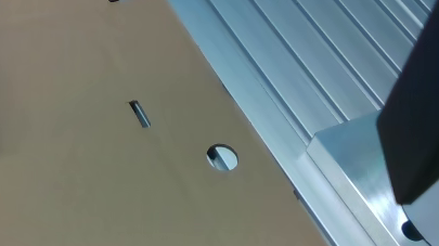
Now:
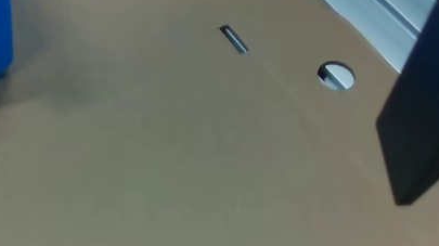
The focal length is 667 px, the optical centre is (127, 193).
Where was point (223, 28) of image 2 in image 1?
[132, 103]
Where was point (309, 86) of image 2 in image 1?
[197, 163]
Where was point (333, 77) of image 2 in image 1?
[220, 158]
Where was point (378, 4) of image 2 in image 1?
[271, 98]
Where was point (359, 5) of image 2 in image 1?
[254, 97]
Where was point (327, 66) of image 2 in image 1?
[217, 148]
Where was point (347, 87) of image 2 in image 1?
[230, 168]
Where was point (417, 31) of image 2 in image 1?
[300, 126]
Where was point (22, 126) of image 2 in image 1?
out of view
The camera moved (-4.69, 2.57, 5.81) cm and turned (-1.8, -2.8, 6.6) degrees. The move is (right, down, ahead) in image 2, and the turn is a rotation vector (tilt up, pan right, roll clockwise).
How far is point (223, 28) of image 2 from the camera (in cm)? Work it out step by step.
Match in image 1: (132, 103)
Lens distortion: small
Without the rotation = (132, 103) rotated by (1.8, 2.8, -6.6) degrees = (153, 80)
Shift in x = 153 - 223 = -70 px
Pixels from centre = 153 - 127 = 26 px
Depth = (focal length * move right - pixels from centre * move ahead) / shift = (667 * (-4.69) - 26 * 5.81) / (-70) = (-3128.23 - 151.06) / (-70) = -3279.29 / (-70) = 46.8 cm
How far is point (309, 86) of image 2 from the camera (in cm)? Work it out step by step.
Match in image 1: (197, 163)
Lens distortion: small
Without the rotation = (197, 163) rotated by (1.8, 2.8, -6.6) degrees = (225, 132)
Shift in x = 225 - 309 = -84 px
Pixels from centre = 225 - 127 = 98 px
Depth = (focal length * move right - pixels from centre * move ahead) / shift = (667 * (-4.69) - 98 * 5.81) / (-84) = (-3128.23 - 569.38) / (-84) = -3697.61 / (-84) = 44.0 cm
